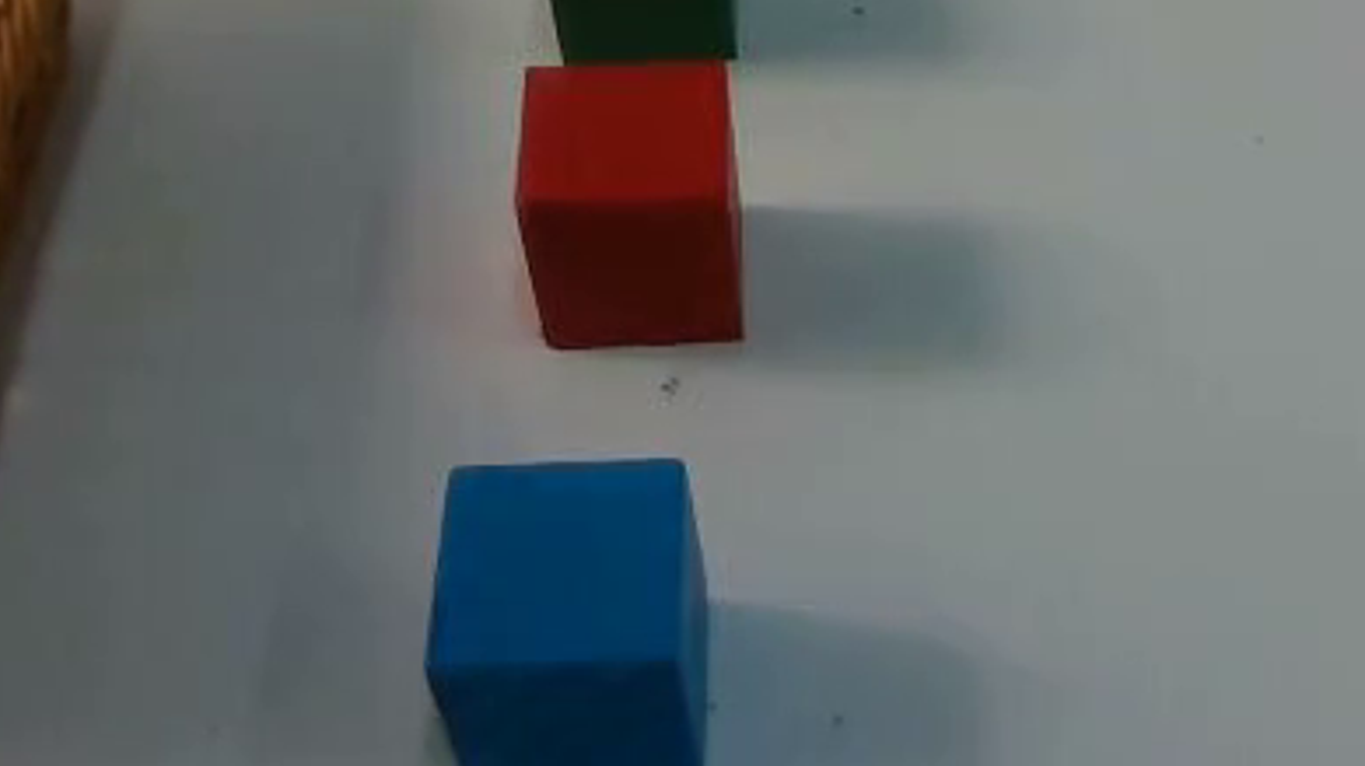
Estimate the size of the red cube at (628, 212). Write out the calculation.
True span: about 6.8 cm
Edges: (624, 68), (633, 344)
Span in the image = sqrt((633 - 624)^2 + (344 - 68)^2) = 276 px
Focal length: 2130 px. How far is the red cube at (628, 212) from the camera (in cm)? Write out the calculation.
Depth = focal length * true span / span in the image = 2130 * 6.8 / 276 = 52.5 cm
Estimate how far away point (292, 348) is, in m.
0.540
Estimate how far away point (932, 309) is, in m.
0.545
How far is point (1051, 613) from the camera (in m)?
0.480
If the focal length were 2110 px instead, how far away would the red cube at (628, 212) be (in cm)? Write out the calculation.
Depth = focal length * true span / span in the image = 2110 * 6.8 / 276 = 52.0 cm
